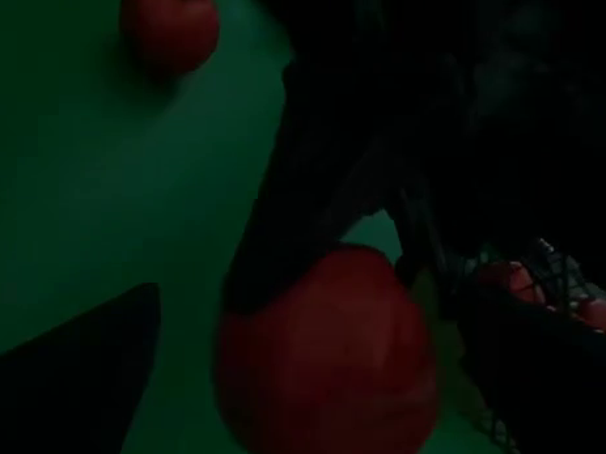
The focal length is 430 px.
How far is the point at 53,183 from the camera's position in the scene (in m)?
0.24

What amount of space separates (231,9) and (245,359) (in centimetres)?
39.3

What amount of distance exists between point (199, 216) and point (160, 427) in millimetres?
138

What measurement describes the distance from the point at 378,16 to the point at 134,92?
230 millimetres

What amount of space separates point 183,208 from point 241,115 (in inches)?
4.52

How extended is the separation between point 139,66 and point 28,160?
119 mm

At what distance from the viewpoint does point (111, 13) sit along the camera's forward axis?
31.3cm

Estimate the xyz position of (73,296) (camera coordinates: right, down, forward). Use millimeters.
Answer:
(-127, 38, 225)

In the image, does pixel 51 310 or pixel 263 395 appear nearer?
pixel 263 395

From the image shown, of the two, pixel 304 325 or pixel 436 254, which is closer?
pixel 304 325

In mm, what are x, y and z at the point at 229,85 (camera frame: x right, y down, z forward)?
(-65, -124, 370)

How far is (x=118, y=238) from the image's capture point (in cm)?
25.4

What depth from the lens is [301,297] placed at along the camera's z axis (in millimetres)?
115

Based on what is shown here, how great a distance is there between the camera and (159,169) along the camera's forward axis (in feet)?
0.96

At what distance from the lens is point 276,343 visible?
4.33 inches

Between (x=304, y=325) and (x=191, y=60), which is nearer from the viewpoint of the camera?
(x=304, y=325)

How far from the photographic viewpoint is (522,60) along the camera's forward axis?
17.0 centimetres

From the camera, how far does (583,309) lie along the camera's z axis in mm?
426

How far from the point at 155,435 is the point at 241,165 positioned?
20.4 cm

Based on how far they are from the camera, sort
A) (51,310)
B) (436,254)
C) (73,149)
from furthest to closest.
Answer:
(73,149), (51,310), (436,254)

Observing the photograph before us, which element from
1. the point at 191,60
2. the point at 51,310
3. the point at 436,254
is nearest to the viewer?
the point at 436,254

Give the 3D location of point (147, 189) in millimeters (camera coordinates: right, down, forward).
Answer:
(-105, -26, 279)

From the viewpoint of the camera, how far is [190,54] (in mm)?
289
